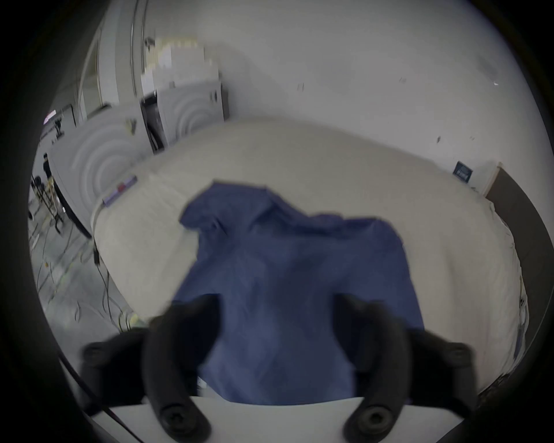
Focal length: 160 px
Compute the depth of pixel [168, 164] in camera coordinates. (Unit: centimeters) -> Pixel [168, 164] lies at roughly 51.8 cm from the camera.
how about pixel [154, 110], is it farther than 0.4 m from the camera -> Yes.
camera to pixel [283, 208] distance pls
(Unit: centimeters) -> Measured from the camera, pixel [283, 208] is 30.9 cm away.
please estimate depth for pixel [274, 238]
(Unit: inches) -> In camera coordinates, pixel [274, 238] has a depth of 10.9 in.
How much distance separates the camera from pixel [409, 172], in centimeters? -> Along the camera's viewing axis, pixel [409, 172] is 51.5 cm out.
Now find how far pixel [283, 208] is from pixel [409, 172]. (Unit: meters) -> distance from pixel [409, 172] to pixel [283, 208] is roughly 0.599 m
